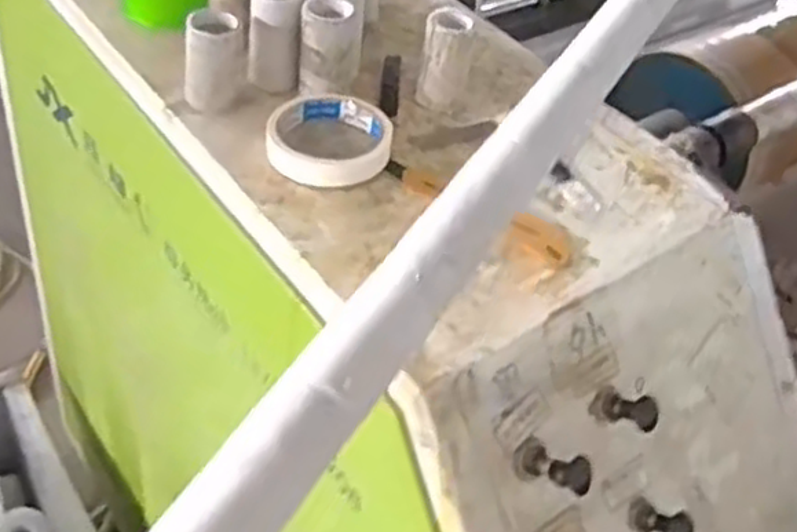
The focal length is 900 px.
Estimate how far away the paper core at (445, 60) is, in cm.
73.4
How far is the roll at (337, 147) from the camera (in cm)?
67.6
